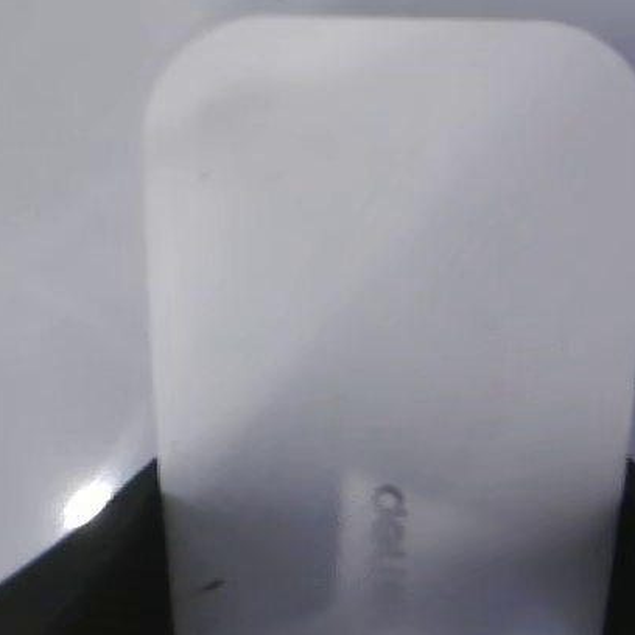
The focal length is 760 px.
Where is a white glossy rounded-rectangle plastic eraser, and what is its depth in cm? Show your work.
Location: (400, 209)
Edges: (156, 378), (634, 378)
Size in the image = 634 − 156 = 478 px
Physical size ≈ 5.8 cm
Depth = focal length × physical size / size in the image = 760 × 5.8 / 478 = 9.2 cm
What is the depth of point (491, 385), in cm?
9.3
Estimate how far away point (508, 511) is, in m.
0.098
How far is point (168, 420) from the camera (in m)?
0.094
